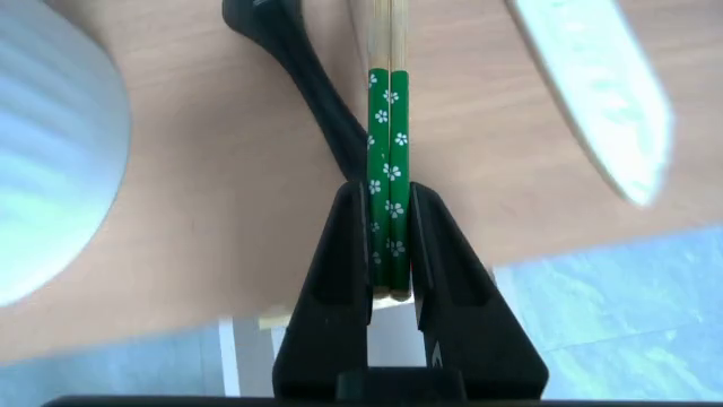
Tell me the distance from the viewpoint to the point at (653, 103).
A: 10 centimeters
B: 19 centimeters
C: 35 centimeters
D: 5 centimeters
B
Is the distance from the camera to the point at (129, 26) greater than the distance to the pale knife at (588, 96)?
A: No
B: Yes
B
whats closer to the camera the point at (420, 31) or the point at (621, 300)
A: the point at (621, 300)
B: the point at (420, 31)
B
